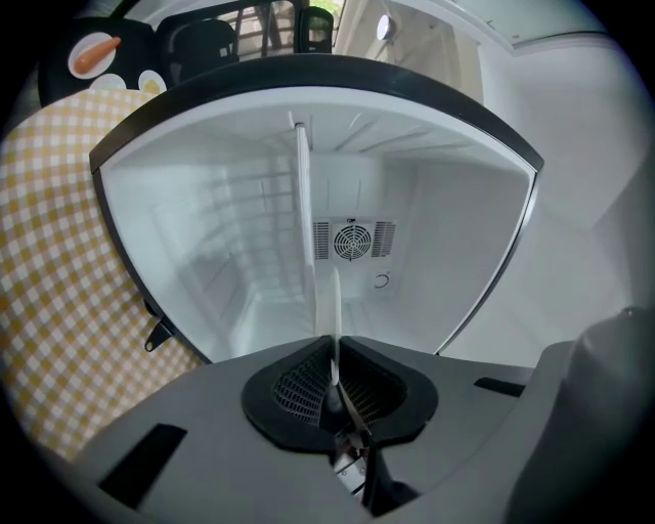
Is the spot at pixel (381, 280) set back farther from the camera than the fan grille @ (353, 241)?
Yes.

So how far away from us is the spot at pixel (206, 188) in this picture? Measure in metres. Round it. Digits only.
0.19

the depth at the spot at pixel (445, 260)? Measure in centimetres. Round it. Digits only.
22

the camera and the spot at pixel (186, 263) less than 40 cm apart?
Yes.

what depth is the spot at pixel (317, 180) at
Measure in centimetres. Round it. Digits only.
25

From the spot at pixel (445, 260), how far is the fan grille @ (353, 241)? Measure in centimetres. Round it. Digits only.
18

